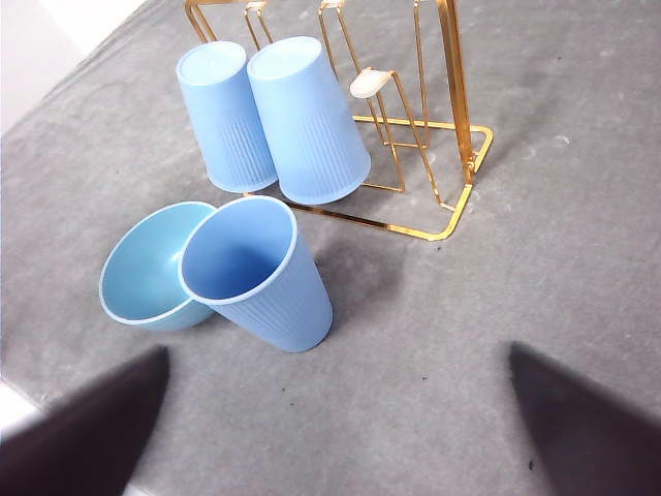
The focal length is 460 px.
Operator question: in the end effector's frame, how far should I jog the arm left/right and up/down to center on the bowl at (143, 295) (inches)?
The gripper should go 6.9in to the left and 4.7in down.
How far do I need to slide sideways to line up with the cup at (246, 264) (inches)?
Around 2.8in to the left.
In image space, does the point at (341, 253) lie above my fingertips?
Yes.
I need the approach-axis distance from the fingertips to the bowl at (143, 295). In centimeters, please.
Approximately 26.9cm.
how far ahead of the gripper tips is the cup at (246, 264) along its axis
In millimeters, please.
About 224mm, forward only.
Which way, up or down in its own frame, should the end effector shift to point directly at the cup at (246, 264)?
For pointing at the cup at (246, 264), the required vertical shift in the gripper's own frame is down.
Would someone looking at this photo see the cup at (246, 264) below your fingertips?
No.
